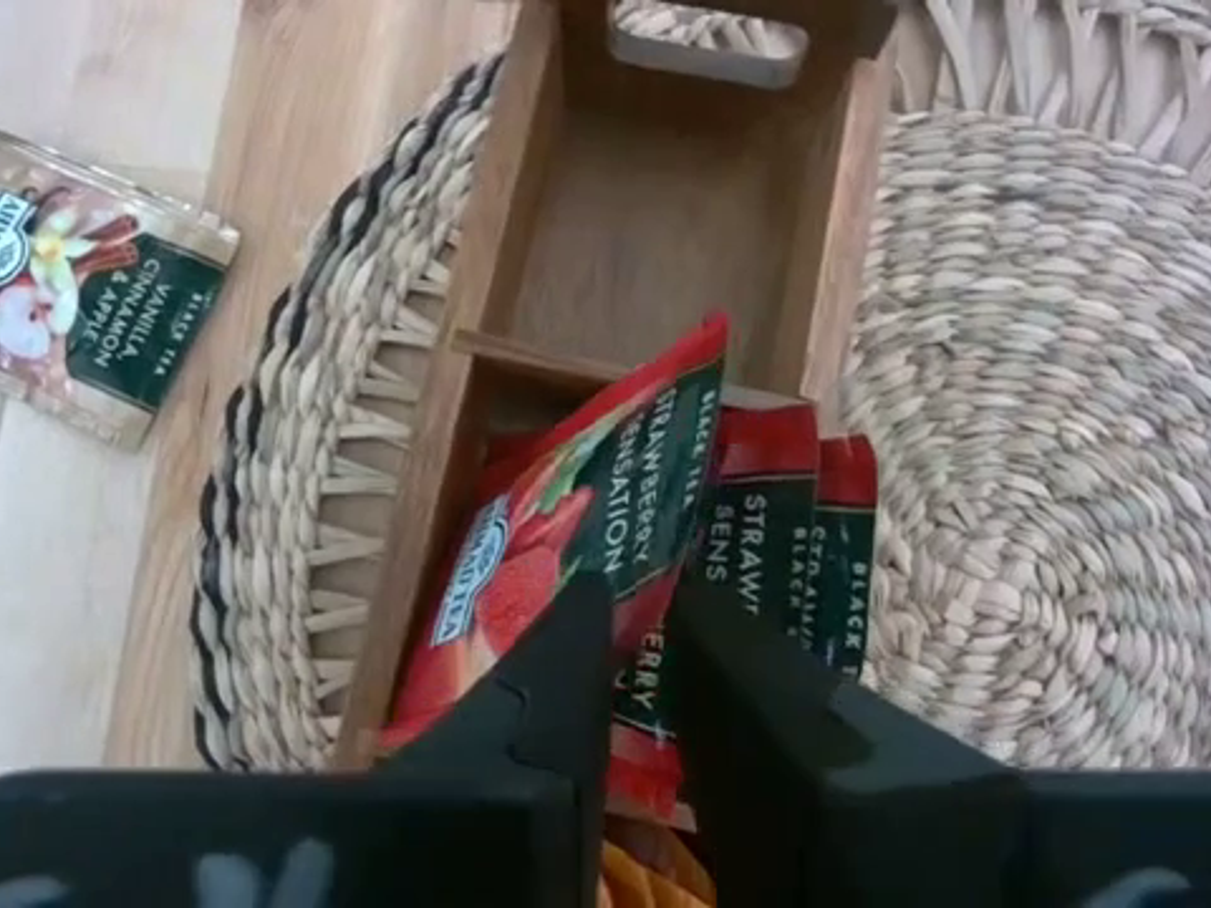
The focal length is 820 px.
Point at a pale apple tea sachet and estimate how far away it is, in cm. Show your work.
Position in the image: (64, 303)
Endpoints: (13, 394), (114, 176)
Size in pixels = √((114 - 13)² + (394 - 176)²) = 240 px
Physical size ≈ 6.4 cm
Depth = focal length · physical size / size in pixels = 820 · 6.4 / 240 = 21.9 cm
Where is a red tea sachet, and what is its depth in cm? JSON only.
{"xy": [591, 493], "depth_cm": 12.8}
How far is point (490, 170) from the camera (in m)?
0.164
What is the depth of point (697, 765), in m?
0.089
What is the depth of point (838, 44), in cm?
16.1
